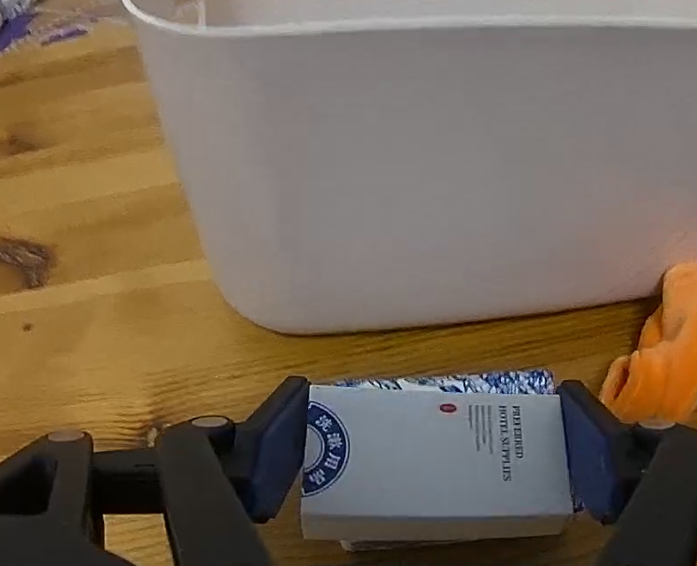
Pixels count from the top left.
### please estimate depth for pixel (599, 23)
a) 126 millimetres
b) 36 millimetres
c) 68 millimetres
a

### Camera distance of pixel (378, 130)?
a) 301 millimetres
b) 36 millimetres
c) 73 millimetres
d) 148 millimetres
d

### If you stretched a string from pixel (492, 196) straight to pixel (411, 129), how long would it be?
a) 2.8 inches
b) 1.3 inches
b

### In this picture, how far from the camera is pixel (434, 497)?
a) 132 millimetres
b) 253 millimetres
a

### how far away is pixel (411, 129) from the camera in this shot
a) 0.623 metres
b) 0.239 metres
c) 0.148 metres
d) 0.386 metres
c

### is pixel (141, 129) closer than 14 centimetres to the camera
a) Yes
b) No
b

